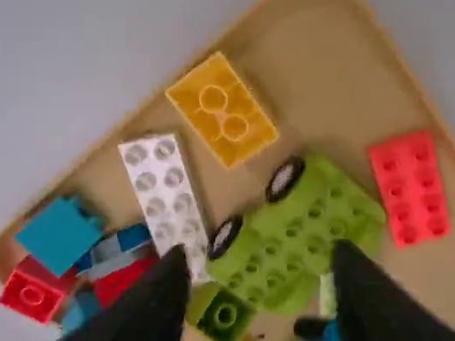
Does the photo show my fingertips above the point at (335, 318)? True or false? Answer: true
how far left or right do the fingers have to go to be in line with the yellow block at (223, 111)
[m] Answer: left 0.019 meters
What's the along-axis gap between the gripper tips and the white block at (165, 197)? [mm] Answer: 87 millimeters
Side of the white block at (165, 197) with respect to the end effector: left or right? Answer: left
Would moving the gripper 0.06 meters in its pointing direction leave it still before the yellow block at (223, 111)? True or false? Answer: true
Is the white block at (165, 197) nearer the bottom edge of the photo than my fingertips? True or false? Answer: false
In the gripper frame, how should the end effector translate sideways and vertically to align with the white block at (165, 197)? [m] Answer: left 0.055 meters, down 0.041 meters
